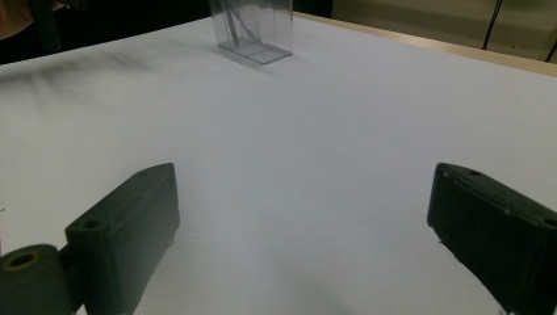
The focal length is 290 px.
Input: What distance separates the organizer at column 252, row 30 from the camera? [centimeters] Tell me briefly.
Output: The camera is separated from the organizer at column 252, row 30 by 37.2 centimeters.
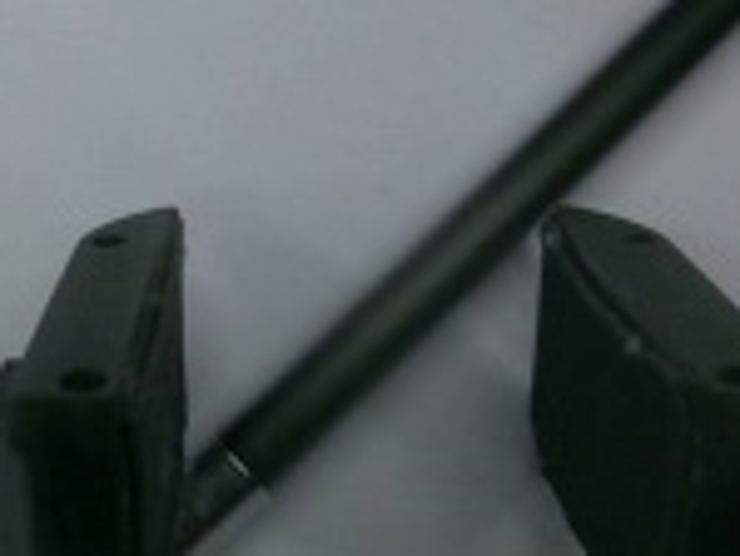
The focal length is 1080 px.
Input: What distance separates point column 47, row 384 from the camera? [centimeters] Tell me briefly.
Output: The camera is separated from point column 47, row 384 by 6.9 centimeters.
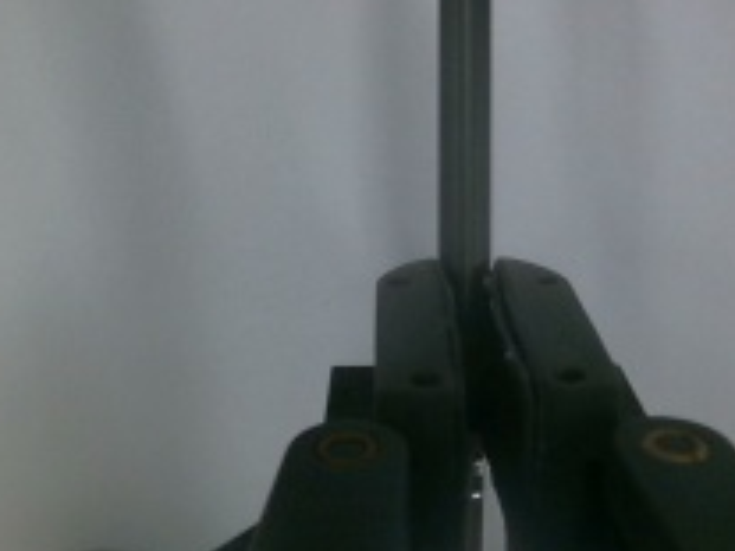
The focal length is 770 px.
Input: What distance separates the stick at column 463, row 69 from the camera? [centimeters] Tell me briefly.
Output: The camera is separated from the stick at column 463, row 69 by 8.9 centimeters.
